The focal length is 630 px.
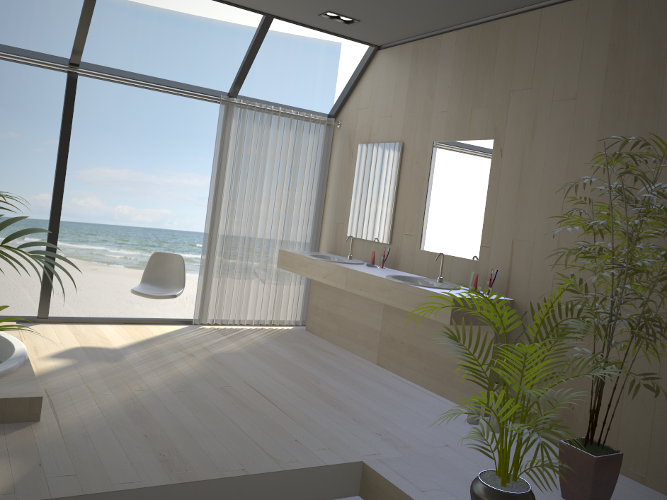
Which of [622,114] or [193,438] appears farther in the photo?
[622,114]

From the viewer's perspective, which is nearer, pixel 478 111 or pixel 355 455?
pixel 355 455

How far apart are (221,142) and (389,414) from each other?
113 inches

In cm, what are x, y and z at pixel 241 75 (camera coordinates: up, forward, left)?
(156, 551, 82)

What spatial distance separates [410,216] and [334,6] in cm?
176

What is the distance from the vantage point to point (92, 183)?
581 inches

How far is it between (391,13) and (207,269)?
2.74 m

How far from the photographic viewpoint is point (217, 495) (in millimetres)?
2776

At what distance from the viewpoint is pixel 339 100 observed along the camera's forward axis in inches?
241

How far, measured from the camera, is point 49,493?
2.46m

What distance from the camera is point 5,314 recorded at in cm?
1427

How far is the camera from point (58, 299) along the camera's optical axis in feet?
48.4

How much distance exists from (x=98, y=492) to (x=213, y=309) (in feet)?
10.7

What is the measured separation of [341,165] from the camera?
609 centimetres

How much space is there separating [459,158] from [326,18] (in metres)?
1.59

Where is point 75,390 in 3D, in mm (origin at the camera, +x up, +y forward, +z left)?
(-804, 3639, 1485)

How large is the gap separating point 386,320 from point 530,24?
2458 millimetres

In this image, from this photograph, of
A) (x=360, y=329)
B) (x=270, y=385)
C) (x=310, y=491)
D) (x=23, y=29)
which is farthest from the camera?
(x=23, y=29)

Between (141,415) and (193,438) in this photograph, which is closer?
(193,438)

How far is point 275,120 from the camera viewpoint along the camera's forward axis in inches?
230

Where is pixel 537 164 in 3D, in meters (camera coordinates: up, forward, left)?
(0.56, 4.07, -1.32)

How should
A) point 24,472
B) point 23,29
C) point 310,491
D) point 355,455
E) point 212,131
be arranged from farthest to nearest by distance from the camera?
point 212,131 → point 23,29 → point 355,455 → point 310,491 → point 24,472

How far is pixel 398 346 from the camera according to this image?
16.2 feet
